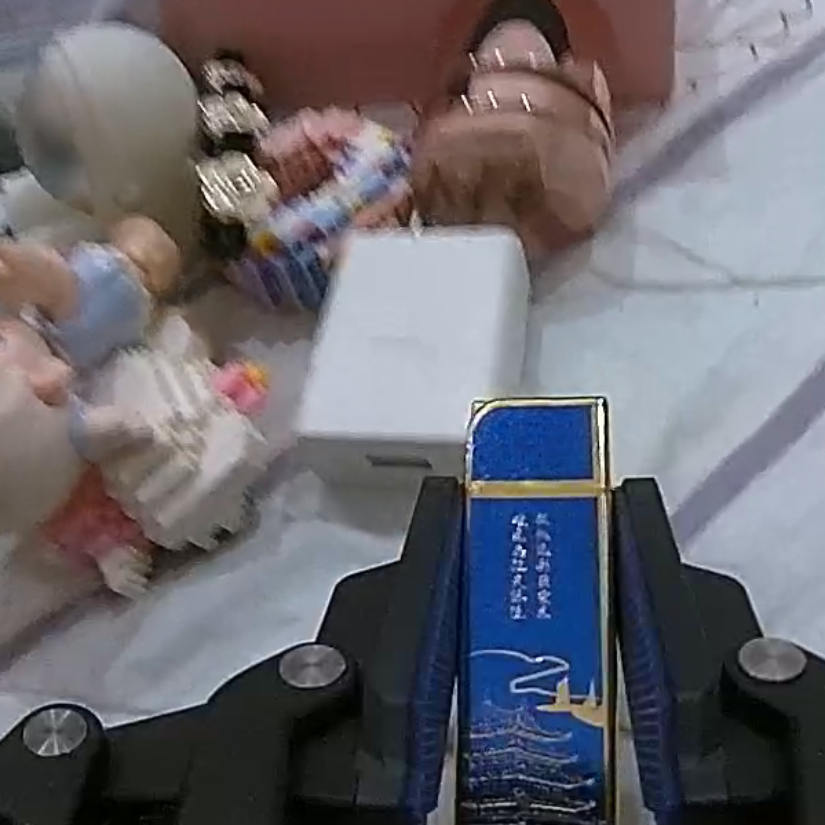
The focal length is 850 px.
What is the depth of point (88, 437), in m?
0.140
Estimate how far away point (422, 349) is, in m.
0.158
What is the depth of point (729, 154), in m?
0.211
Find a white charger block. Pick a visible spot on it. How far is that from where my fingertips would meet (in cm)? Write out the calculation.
Where the fingertips would meet: at (540, 528), depth ~ 12.9 cm
White charger block: at (422, 328), depth ~ 16.1 cm
Ahead = object depth - fingertip depth = 16.1 - 12.9 = 3.2 cm
Right of the fingertips ~ -2.2 cm
Down from the fingertips ~ -3.0 cm
Straight-line distance = sqrt(ahead**2 + right**2 + down**2) = sqrt(3.2**2 + (-2.2)**2 + (-3.0)**2) = 4.9 cm
